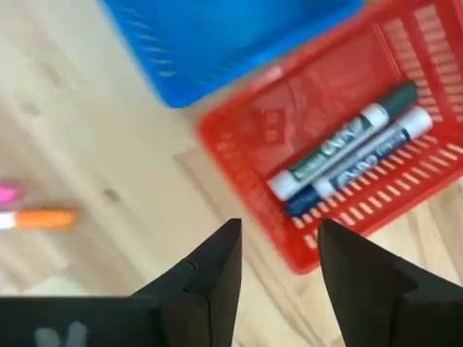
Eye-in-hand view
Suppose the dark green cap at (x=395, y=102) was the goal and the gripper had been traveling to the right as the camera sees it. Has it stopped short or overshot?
Stopped short
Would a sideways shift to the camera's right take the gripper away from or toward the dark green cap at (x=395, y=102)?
Toward
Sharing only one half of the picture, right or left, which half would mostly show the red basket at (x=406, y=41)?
Right
